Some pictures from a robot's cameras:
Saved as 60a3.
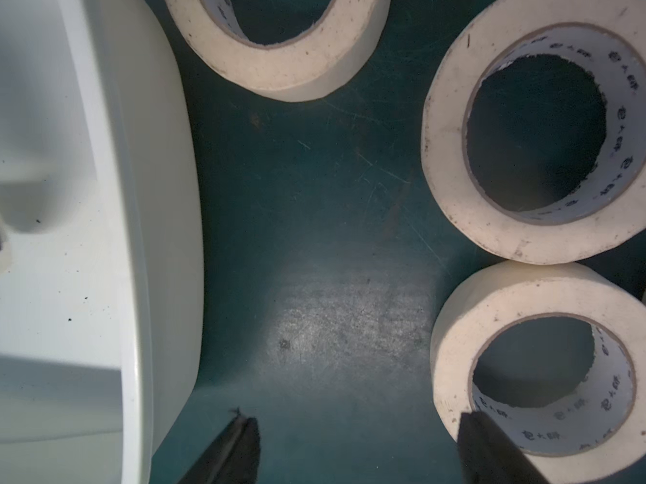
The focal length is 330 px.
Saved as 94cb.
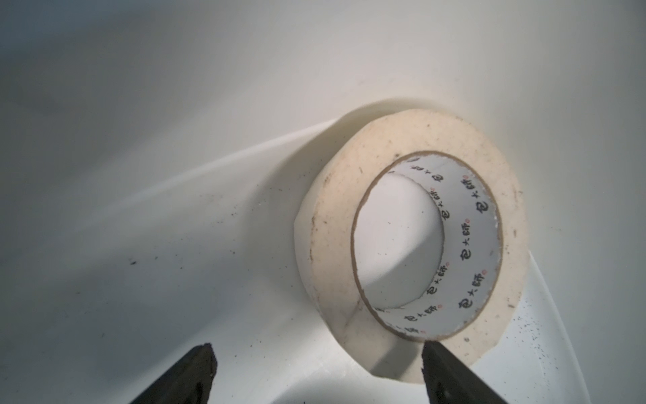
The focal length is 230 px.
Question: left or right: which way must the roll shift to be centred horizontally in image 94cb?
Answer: left

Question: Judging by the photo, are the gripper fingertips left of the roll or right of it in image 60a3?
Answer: left

